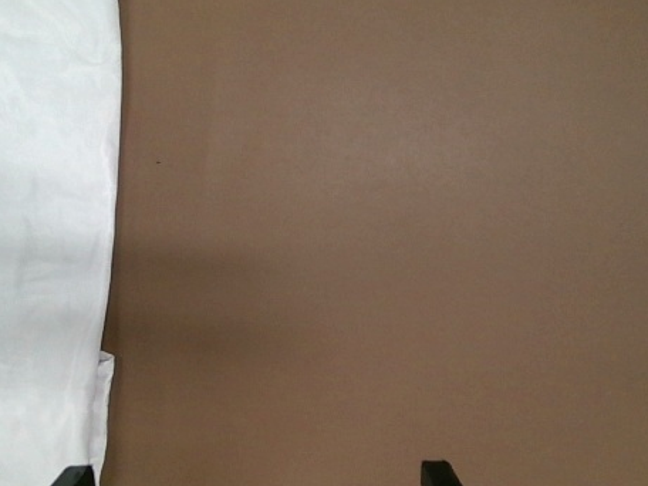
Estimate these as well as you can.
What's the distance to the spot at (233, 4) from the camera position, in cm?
Around 58.9 cm.
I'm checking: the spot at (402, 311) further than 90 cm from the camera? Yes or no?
no
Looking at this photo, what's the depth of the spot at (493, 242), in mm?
Approximately 621 mm.
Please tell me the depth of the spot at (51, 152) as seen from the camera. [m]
Maybe 0.594 m.
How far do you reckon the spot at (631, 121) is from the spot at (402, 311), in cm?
It comes to 32.0 cm.
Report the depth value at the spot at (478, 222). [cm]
Approximately 61.9 cm.
